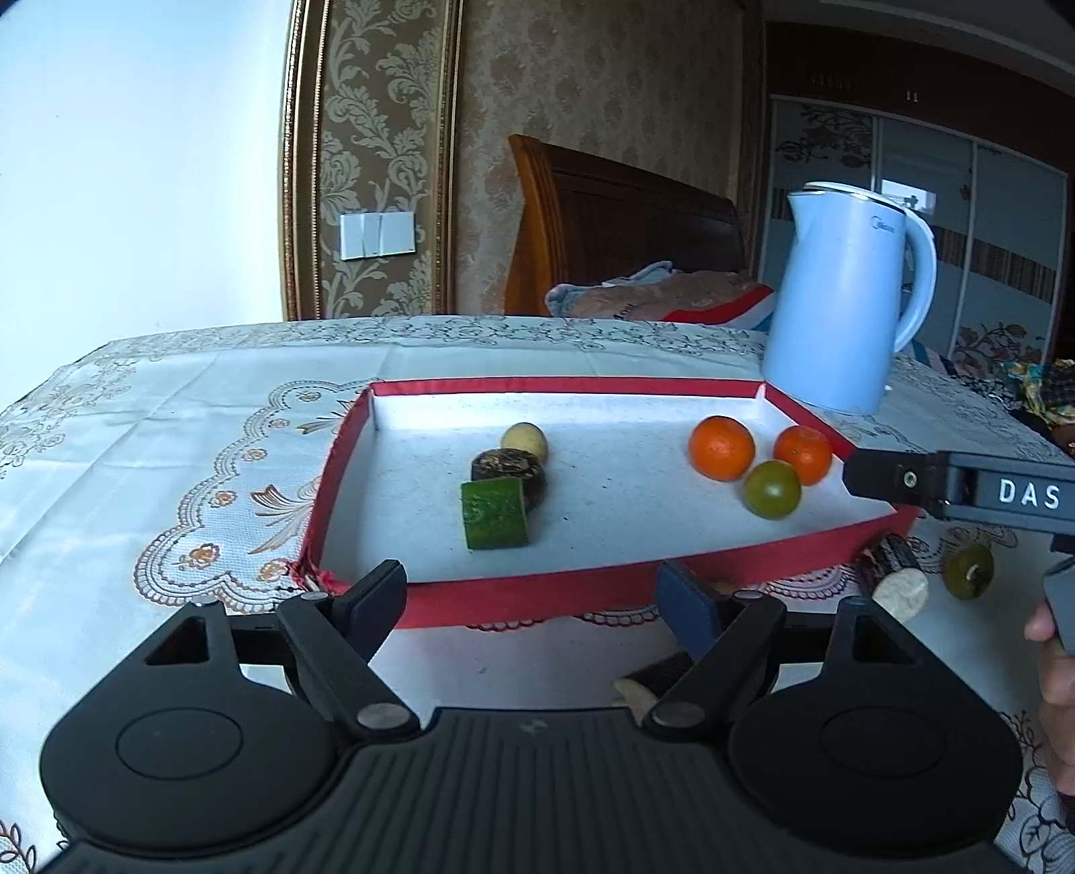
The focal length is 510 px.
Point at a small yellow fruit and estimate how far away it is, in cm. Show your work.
Location: (524, 440)
Edges: (505, 431), (547, 447)
Span in pixels = sqrt((547 - 505)^2 + (447 - 431)^2) = 45 px
Actual span: about 2.7 cm
Distance from the camera = focal length * actual span / span in pixels = 510 * 2.7 / 45 = 30.6 cm
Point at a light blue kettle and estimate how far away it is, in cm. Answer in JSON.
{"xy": [843, 302], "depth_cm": 41.4}
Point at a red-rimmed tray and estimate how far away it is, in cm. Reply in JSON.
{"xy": [537, 591], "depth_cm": 18.2}
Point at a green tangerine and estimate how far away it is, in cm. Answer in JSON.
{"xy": [772, 489], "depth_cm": 25.3}
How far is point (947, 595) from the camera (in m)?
0.203
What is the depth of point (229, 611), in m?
0.181
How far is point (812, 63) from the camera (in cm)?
237.3
